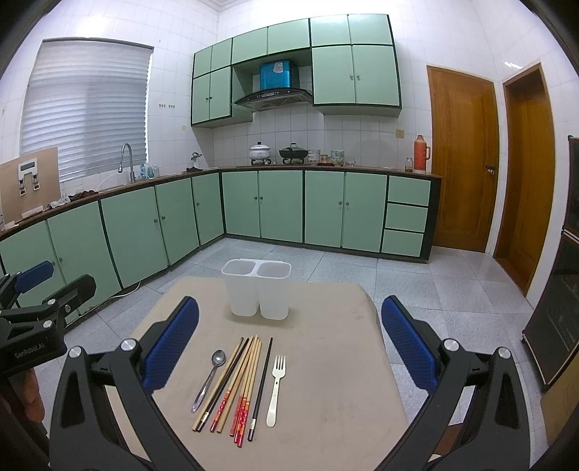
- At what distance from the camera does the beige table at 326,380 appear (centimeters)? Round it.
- 34 centimeters.
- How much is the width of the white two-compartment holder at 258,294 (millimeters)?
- 145 millimeters.
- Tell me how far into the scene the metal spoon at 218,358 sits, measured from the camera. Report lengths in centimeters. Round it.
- 38 centimeters.
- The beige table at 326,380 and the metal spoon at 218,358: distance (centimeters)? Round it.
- 21 centimeters.
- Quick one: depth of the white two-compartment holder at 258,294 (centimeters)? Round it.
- 49 centimeters.
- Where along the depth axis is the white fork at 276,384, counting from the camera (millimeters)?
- 328 millimeters.
